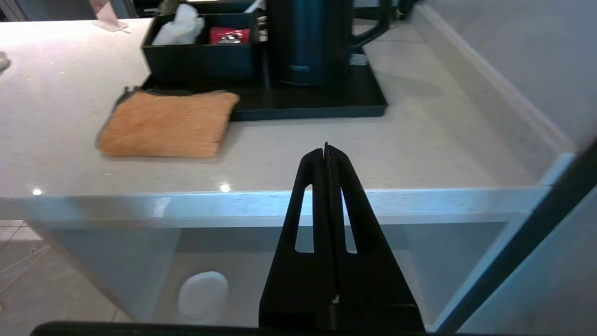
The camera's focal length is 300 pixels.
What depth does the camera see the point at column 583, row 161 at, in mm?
approximately 269 millimeters
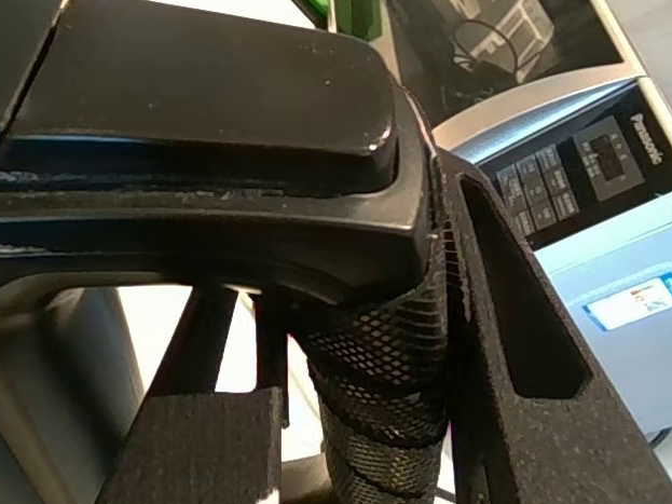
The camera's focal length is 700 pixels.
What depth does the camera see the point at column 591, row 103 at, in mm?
approximately 492 millimeters
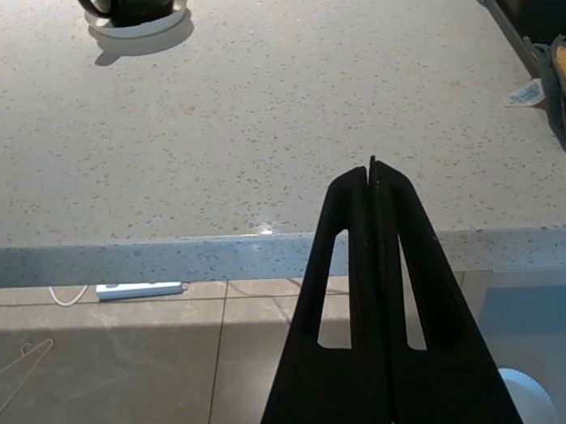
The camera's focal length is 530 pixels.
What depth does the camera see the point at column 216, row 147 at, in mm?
approximately 375 millimeters
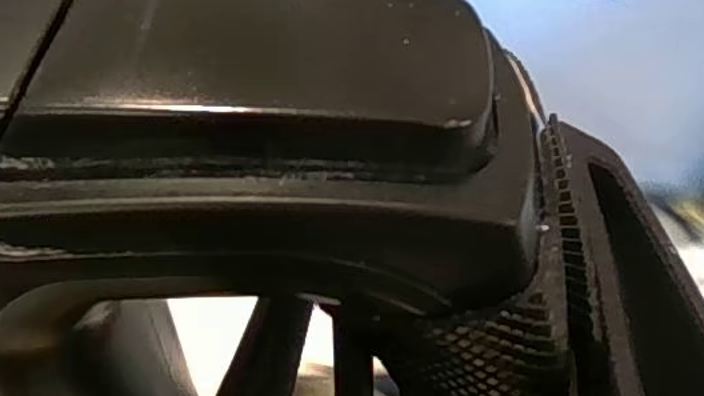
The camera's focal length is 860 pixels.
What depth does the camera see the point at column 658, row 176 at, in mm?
approximately 638 millimeters
